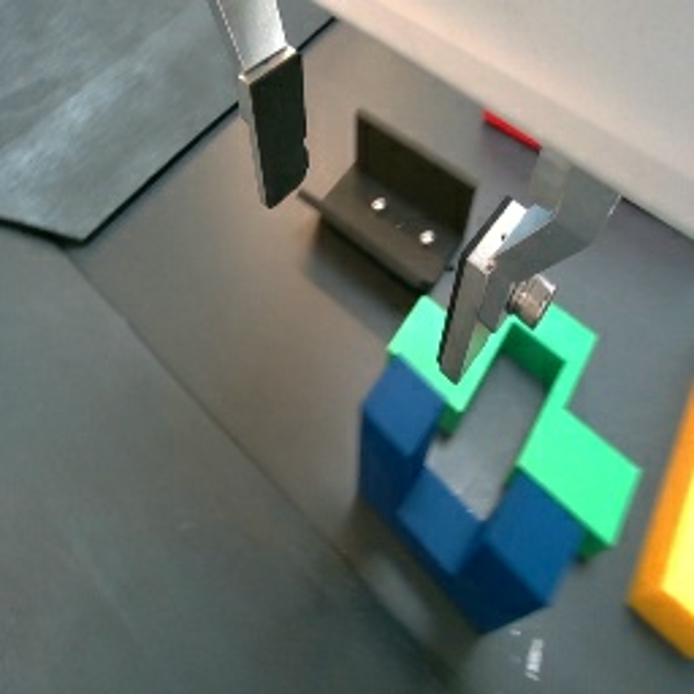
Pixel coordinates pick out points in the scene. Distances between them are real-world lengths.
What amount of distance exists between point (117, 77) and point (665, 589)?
0.51m

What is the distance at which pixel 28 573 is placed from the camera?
0.560 ft

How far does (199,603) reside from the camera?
19.6cm

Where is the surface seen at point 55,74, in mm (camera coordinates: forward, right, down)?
(369, -250, -180)

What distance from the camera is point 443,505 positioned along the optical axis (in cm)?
24.8

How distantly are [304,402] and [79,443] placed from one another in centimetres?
14.5

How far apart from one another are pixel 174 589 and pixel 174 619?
0.040 feet

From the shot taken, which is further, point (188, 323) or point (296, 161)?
point (188, 323)

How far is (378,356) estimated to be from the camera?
0.33 metres

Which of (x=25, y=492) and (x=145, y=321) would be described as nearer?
(x=25, y=492)

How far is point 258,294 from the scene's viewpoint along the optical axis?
35.7 centimetres

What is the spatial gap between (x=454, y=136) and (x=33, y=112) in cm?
38.7

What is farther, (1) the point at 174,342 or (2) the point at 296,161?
(1) the point at 174,342

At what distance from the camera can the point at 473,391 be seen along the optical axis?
28.8 cm

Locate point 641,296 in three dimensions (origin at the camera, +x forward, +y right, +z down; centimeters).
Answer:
(34.6, 25.0, -3.1)

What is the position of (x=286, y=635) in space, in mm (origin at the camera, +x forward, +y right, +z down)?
(205, -26, 106)

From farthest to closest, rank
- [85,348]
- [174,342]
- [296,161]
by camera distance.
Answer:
[174,342] > [85,348] > [296,161]

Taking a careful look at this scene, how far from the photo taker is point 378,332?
339mm

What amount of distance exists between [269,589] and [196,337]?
0.18m

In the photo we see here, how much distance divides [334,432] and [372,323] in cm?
7.7

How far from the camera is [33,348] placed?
0.864 ft

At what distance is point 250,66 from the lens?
0.12m

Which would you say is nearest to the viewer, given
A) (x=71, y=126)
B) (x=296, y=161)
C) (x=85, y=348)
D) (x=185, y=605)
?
(x=296, y=161)
